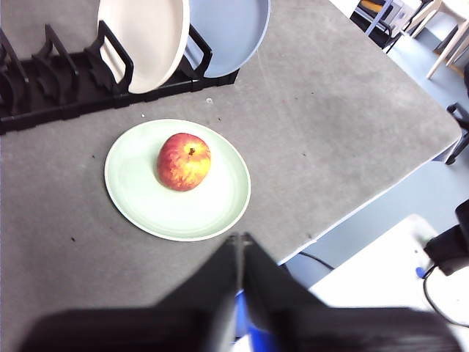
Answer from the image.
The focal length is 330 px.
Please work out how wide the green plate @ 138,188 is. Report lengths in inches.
7.9 in
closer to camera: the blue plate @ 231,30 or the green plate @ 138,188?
The green plate
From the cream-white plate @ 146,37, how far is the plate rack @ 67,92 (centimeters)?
14.3 cm
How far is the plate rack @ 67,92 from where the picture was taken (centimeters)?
48.5 cm
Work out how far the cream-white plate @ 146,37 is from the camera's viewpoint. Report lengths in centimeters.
51.4 cm
